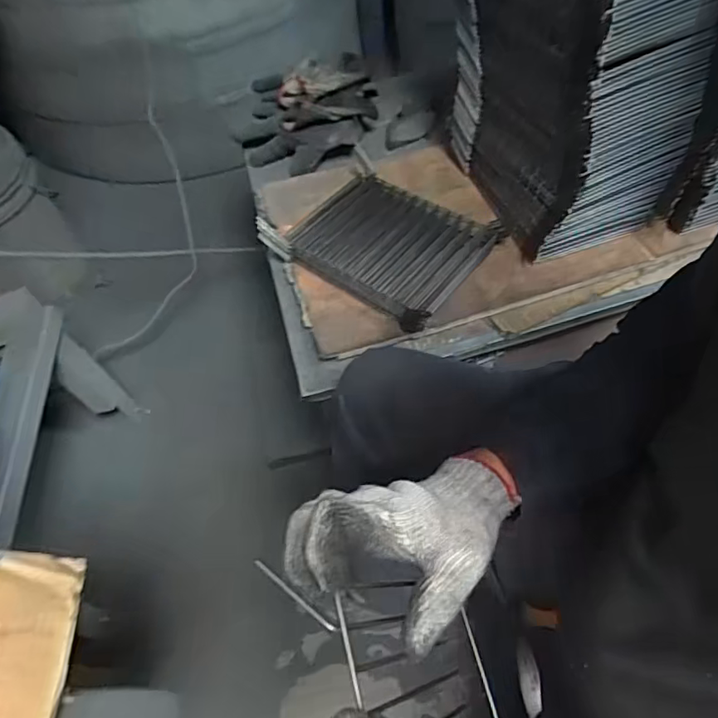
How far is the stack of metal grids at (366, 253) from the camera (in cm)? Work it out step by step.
Edge pixels: (259, 218), (428, 321)
Physical span ≈ 28.7 cm
Apparent span = √((428 - 259)² + (321 - 218)²) = 198 px
Focal length ≈ 560 px
Distance = focal length × physical span / apparent span = 560 × 28.7 / 198 = 81.2 cm
